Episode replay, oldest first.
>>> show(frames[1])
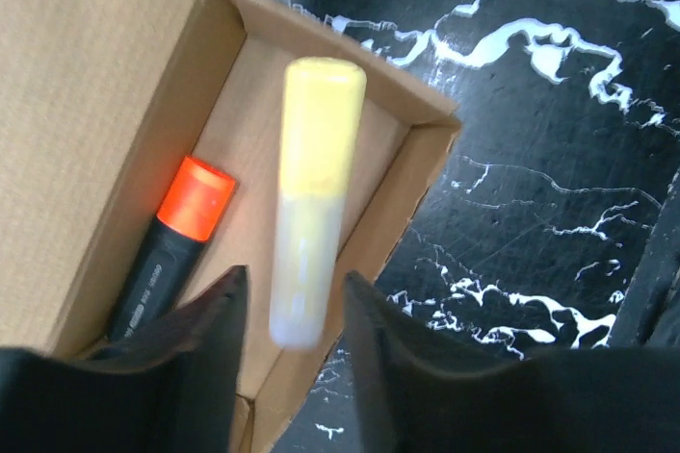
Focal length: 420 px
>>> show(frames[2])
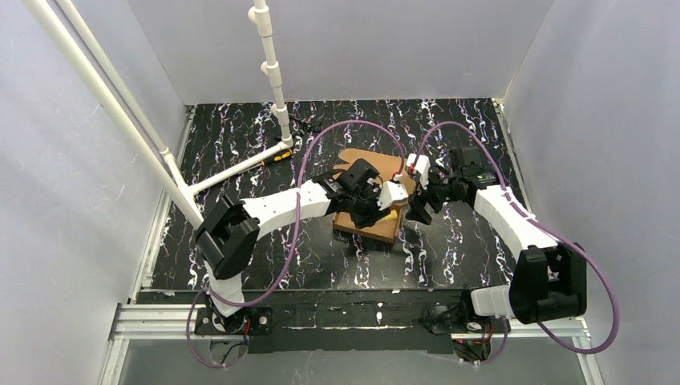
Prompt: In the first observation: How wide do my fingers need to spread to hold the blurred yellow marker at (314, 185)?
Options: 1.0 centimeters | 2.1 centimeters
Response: 2.1 centimeters

